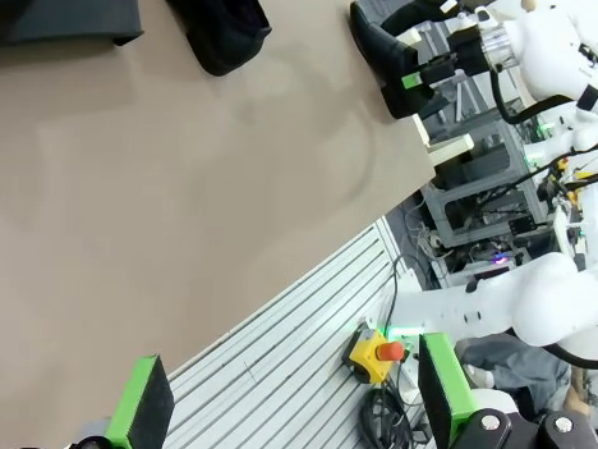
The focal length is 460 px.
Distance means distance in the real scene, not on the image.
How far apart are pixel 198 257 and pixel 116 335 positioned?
136mm

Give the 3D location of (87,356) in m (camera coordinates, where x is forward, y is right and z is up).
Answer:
(0.400, -0.201, -0.126)

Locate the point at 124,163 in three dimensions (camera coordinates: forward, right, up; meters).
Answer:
(0.481, -0.190, 0.067)

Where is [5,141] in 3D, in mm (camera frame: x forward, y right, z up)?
(386, -285, 81)

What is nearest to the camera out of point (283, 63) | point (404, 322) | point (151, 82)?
point (151, 82)

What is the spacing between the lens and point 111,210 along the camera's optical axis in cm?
45.7

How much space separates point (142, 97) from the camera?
0.516 meters

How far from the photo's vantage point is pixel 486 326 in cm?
82.6

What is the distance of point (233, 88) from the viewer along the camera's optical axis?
0.628 m

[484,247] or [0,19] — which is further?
[484,247]

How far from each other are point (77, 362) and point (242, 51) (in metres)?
0.416

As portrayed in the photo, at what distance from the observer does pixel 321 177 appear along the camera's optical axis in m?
0.723

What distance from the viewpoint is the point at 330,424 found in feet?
2.613

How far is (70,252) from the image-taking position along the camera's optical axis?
1.358ft

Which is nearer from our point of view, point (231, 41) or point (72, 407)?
point (72, 407)

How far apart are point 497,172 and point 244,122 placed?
7.424ft

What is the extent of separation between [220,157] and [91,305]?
254 millimetres

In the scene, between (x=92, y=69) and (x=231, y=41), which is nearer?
(x=92, y=69)

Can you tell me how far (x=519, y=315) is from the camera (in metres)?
0.760

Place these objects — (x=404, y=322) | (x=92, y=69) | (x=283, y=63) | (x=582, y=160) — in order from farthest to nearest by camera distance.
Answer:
(x=582, y=160), (x=404, y=322), (x=283, y=63), (x=92, y=69)

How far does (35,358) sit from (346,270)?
658 mm

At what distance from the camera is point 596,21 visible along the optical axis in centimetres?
282.2

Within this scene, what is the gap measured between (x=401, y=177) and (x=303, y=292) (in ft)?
1.001
